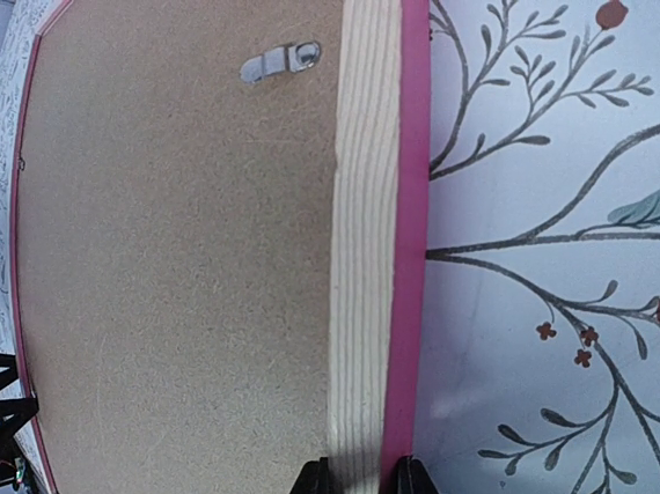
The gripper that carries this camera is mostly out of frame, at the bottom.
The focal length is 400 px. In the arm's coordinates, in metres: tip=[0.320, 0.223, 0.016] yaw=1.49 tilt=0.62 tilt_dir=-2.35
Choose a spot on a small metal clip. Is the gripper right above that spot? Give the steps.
Small metal clip: at (293, 58)
Going straight down, the gripper lands at: (363, 478)
Offset right in the image: about -0.020 m
Offset up in the image: about 0.114 m
Image right, in the arm's axes = (cos(yaw), sin(yaw)) = (cos(1.49), sin(1.49)) = (0.081, 0.997)
Image up, in the arm's axes = (-sin(yaw), cos(yaw)) = (-0.997, 0.081)
Move = offset right * image right + offset up * image up = -0.020 * (0.081, 0.997) + 0.114 * (-0.997, 0.081) = (-0.115, -0.011) m
Target = tip + move = (0.320, 0.223) + (-0.115, -0.011) = (0.205, 0.212) m
Length of the move = sqrt((-0.115)^2 + (-0.011)^2) = 0.116 m
Lined up (within 0.02 m)? 0.116 >= 0.02, so no
